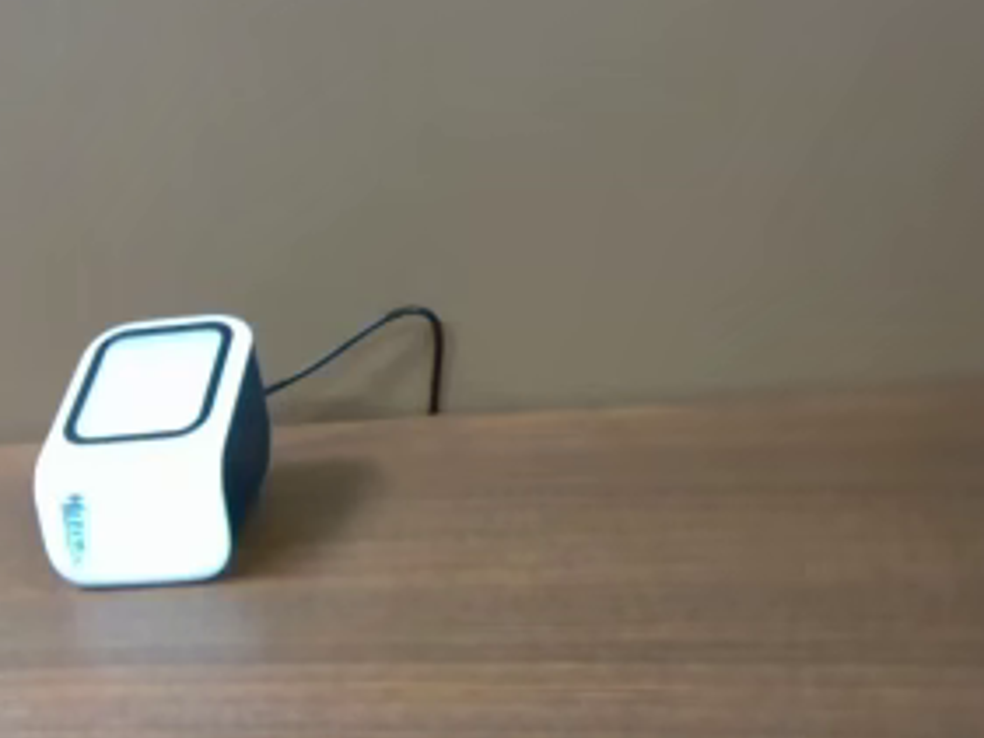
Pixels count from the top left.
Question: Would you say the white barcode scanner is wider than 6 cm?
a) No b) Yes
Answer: b

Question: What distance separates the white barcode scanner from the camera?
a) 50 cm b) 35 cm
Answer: a

